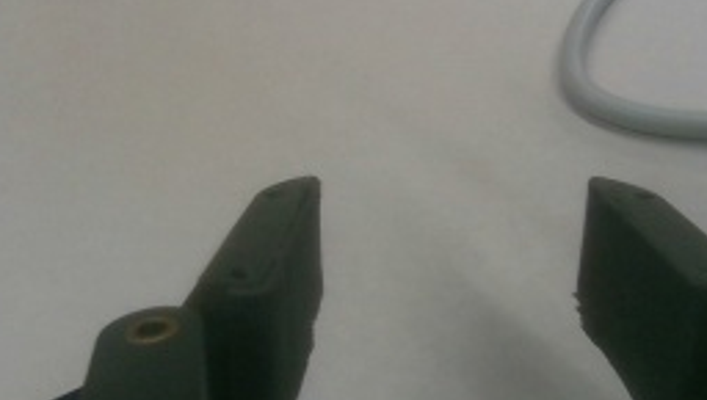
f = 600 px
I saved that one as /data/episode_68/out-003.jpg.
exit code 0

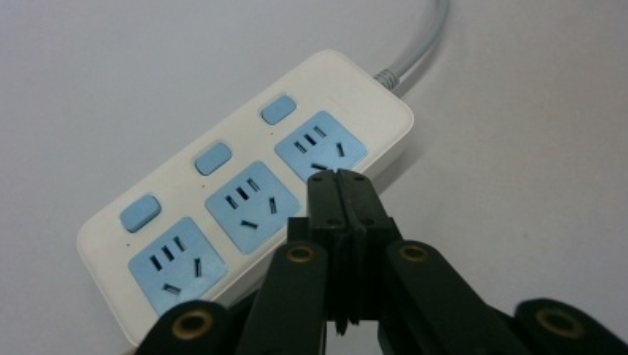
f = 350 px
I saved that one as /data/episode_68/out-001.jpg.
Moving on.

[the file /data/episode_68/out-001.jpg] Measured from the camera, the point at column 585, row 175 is nineteen centimetres away.
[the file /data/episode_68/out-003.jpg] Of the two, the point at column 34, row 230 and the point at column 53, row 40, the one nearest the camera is the point at column 34, row 230.
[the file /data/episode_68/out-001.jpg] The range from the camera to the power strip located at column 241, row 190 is sixteen centimetres.
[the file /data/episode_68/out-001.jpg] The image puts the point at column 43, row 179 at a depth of twenty-one centimetres.
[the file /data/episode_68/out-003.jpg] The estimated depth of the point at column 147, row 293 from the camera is sixteen centimetres.
